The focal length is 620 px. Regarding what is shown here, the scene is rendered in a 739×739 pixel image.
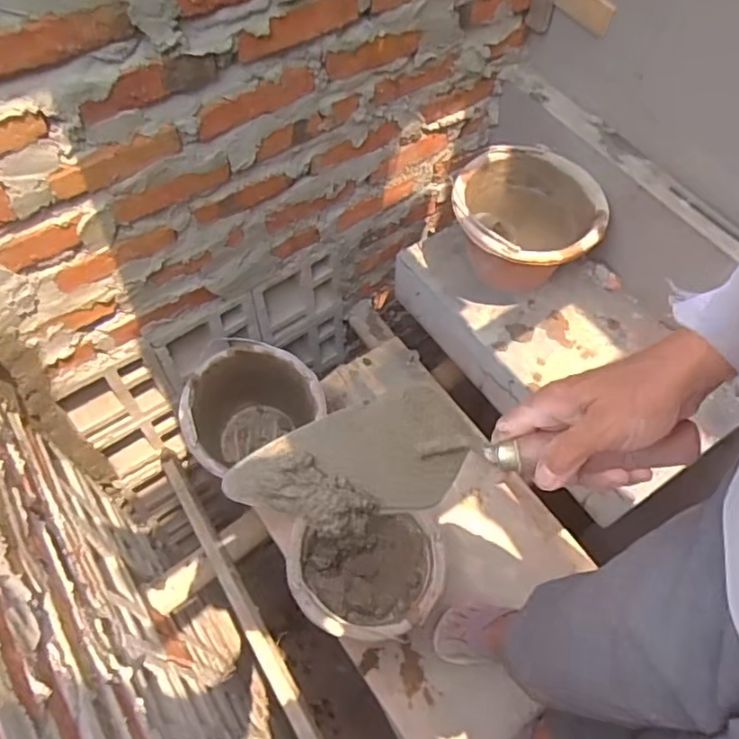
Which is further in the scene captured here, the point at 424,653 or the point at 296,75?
the point at 424,653

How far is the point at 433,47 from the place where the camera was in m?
0.96

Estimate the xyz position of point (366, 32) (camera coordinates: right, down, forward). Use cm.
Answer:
(-0.4, -46.5, 86.1)

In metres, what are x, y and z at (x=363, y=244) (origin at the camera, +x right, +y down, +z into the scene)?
(-0.011, -0.244, 1.220)

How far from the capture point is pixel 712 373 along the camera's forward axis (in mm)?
369

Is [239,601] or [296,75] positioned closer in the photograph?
[296,75]

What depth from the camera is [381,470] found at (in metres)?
0.45

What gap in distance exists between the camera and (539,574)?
3.749ft

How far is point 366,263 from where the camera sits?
4.200 ft

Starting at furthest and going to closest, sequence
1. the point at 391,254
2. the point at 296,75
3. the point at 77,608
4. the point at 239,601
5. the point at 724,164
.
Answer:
the point at 391,254 > the point at 239,601 > the point at 724,164 > the point at 296,75 > the point at 77,608

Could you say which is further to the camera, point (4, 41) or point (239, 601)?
point (239, 601)

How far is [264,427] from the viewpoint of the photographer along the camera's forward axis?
1219mm

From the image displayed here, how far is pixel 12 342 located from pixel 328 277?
0.57 metres

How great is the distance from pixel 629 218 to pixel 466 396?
488 mm

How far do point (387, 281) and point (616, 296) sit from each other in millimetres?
483

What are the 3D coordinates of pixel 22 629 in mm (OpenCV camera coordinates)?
(-295, 221, 530)

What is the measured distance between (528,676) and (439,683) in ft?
1.55

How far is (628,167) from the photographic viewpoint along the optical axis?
3.253 feet

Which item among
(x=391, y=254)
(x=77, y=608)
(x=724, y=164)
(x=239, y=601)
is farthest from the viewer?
(x=391, y=254)

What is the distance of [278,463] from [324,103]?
0.66m

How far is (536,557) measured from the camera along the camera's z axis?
1154 mm

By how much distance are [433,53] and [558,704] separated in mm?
896

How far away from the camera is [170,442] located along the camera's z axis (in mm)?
1323
